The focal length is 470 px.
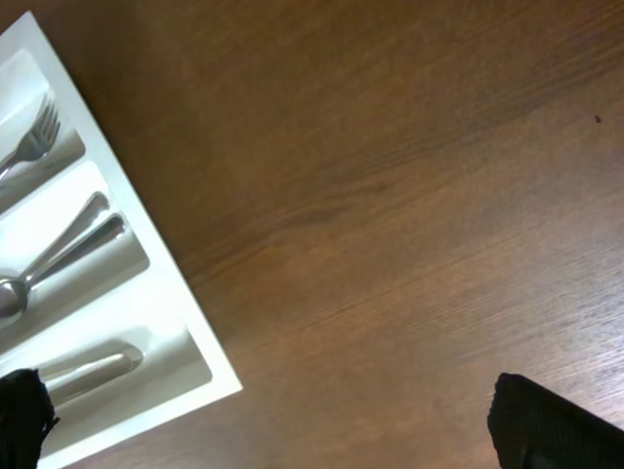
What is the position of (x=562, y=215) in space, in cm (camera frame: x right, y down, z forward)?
(18.0, -1.4, 35.7)

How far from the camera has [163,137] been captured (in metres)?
0.388

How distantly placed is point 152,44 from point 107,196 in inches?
5.39

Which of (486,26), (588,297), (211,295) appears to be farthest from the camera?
(211,295)

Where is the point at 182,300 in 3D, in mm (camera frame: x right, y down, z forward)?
(-101, 51, 356)

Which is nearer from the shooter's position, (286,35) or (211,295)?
(286,35)

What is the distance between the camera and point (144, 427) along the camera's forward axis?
1.244 feet

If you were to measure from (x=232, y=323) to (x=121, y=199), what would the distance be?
143mm

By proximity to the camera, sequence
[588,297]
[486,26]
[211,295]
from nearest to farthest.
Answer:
[486,26] < [588,297] < [211,295]

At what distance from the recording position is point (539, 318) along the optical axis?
371 mm

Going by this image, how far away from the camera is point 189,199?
39.4 centimetres

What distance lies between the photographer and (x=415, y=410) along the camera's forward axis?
1.306 ft

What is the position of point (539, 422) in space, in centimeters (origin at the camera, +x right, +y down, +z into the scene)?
(3.8, 3.1, 8.3)

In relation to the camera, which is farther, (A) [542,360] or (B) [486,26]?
(A) [542,360]

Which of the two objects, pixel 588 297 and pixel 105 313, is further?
pixel 105 313

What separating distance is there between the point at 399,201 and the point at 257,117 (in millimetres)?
131

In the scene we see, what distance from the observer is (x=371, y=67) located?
356mm

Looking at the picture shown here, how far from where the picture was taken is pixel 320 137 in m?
0.370

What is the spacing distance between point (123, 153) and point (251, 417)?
0.262 metres

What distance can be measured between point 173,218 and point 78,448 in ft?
0.715

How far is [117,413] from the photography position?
1.295ft

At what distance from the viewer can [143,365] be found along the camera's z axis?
1.374 ft

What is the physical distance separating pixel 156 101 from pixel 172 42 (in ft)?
0.164
